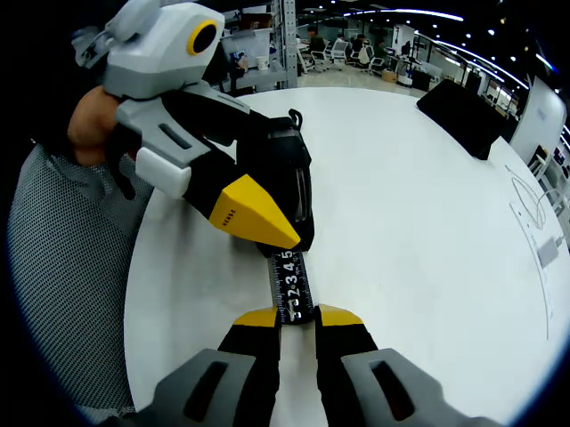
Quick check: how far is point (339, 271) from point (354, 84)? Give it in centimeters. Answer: 363.7
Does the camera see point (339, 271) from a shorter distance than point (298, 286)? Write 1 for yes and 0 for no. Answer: 0
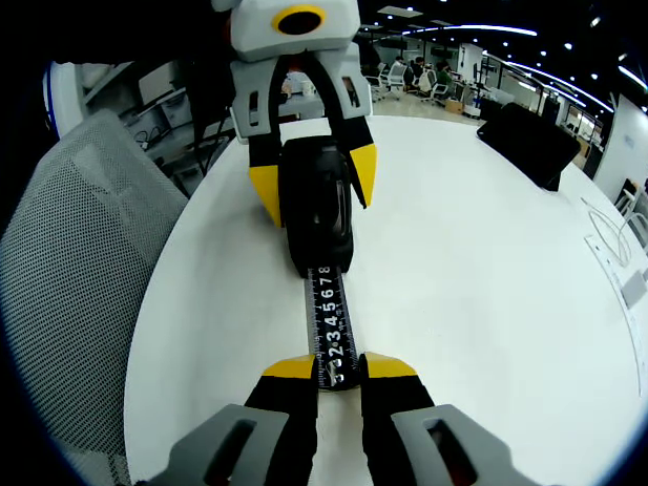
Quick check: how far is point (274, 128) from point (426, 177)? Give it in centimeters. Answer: 20.0
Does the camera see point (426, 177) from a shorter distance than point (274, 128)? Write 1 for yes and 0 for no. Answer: 0
